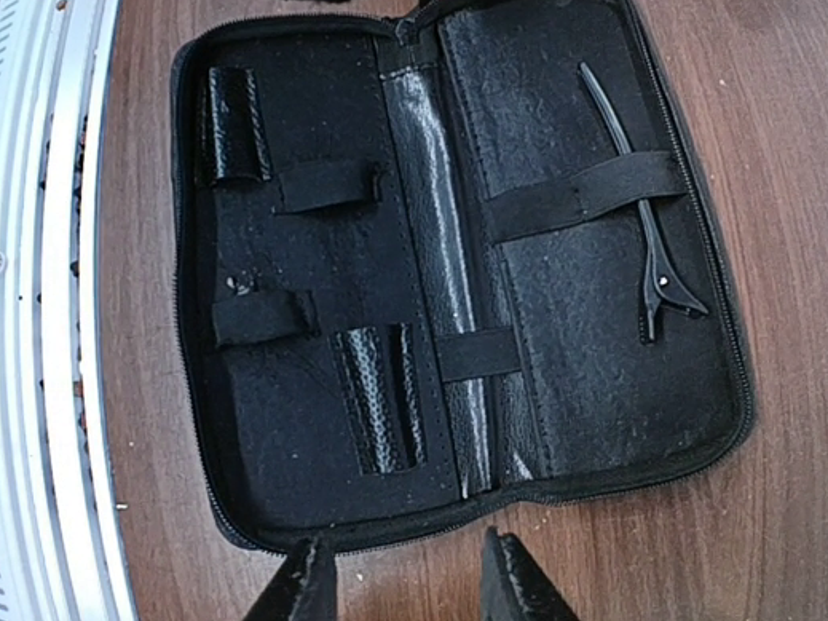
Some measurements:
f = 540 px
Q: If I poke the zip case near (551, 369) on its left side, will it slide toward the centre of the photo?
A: no
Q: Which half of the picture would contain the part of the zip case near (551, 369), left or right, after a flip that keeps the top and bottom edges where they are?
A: left
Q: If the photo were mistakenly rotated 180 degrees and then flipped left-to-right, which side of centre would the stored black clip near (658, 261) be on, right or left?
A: right
